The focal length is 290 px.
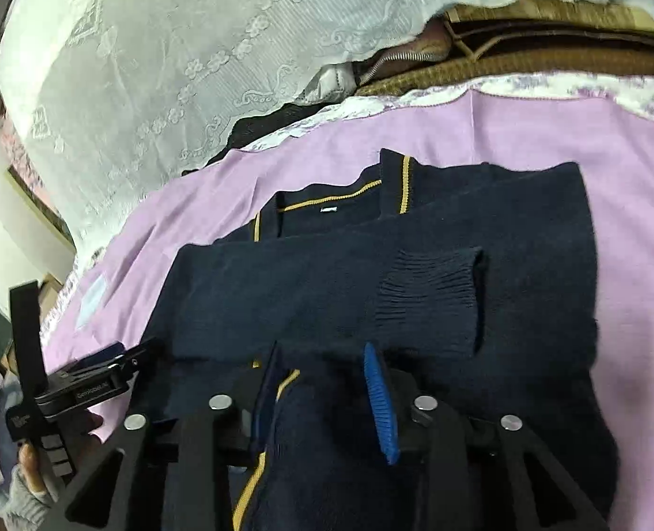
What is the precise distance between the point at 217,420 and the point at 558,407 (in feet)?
0.388

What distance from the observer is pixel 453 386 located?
104 millimetres

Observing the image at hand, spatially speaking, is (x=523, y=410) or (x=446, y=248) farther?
(x=446, y=248)

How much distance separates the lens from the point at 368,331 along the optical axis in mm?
141

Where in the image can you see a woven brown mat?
(535,53)

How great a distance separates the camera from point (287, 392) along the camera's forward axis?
13.4 centimetres

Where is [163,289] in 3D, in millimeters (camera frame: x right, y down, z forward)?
(-169, 24, 268)

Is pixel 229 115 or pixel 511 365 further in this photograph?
pixel 229 115

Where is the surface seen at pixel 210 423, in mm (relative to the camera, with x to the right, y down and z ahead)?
(-31, 42, 64)

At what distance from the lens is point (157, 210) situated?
48.5 cm

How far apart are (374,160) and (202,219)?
0.822 ft

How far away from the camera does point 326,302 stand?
0.165 metres

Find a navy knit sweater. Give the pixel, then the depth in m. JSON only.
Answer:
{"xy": [417, 284], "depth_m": 0.141}

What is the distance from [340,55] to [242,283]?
37.5cm

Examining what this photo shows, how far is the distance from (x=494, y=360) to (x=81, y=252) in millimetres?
1230

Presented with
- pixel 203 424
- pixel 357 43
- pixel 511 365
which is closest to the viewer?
pixel 203 424

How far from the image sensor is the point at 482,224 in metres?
0.146

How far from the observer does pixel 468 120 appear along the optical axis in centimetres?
18.5

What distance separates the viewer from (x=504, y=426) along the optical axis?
6.1 cm
